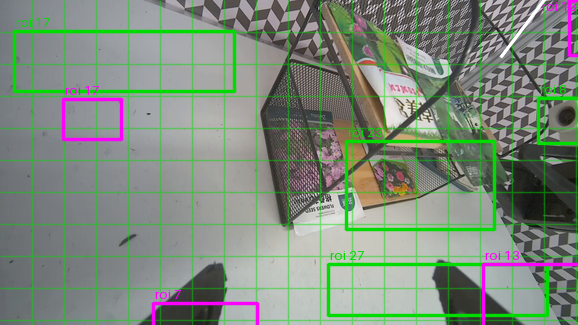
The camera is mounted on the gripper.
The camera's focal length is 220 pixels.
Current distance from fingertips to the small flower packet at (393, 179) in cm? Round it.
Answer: 35 cm
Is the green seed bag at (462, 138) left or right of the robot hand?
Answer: right
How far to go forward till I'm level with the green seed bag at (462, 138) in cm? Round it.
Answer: 16 cm
